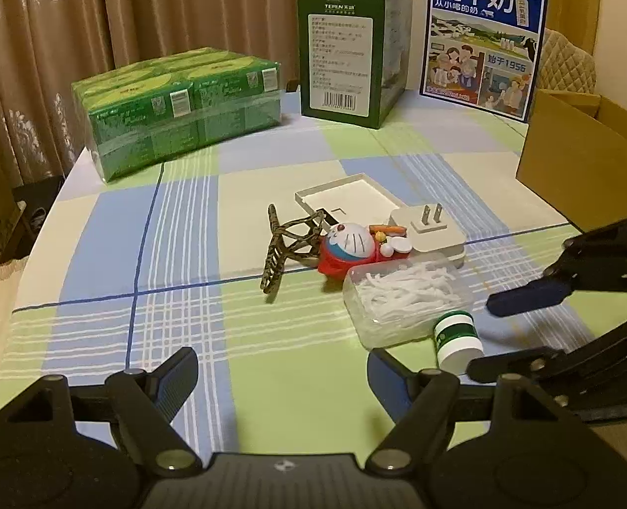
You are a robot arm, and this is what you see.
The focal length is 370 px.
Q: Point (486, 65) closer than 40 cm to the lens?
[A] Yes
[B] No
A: B
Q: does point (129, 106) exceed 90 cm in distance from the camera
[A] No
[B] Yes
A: A
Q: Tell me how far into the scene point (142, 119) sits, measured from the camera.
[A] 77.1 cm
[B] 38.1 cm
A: B
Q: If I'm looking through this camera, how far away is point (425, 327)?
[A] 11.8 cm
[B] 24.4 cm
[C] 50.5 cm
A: B
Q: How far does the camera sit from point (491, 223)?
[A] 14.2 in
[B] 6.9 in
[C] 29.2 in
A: A
